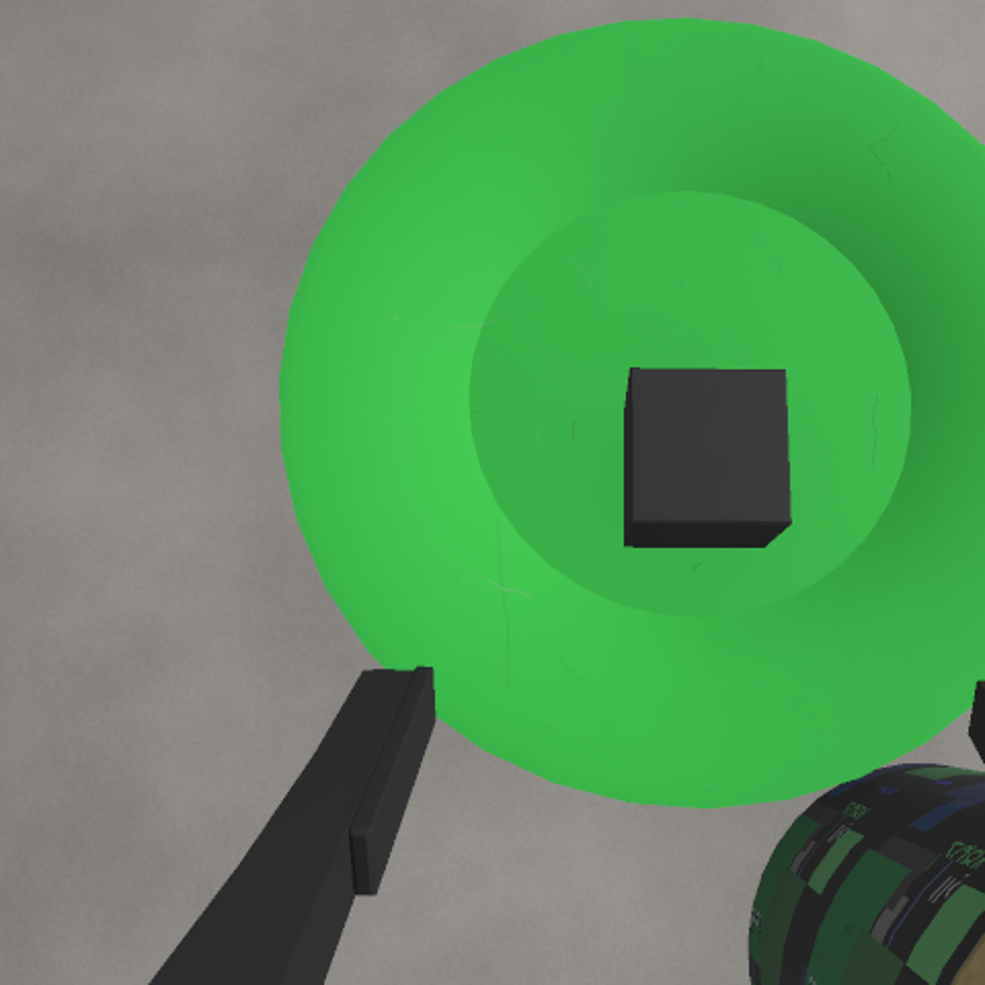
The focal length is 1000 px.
[request] L/R offset to the cube from the tips?
[reply] From here, 0.004 metres right.
[request] Which way, and how far, should the hand shift sideways to be centered on the spot at x=733, y=953?
[reply] Estimate: 0.011 metres right.
[request] With depth held fixed, what translation aligns the gripper with the spot at x=228, y=370?
[reply] The offset is 0.100 metres left and 0.016 metres up.
[request] Find the distance between the plate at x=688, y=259 and the camera.
[reply] I'd estimate 0.230 metres.
[request] what's the forward distance to the cube from the fingertips along the gripper's pointing direction
[reply] Approximately 0.071 metres.
